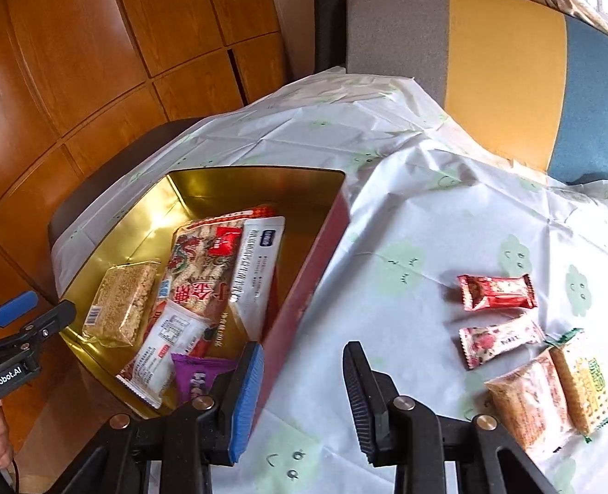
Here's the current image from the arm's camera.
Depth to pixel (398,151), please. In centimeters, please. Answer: about 36.0 cm
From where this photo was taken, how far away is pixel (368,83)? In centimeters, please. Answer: about 67.9 cm
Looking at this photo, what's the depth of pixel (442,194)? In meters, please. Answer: about 0.304 m
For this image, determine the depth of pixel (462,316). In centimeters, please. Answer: about 20.8 cm
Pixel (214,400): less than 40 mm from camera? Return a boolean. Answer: false
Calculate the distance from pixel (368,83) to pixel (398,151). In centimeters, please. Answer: about 45.8 cm
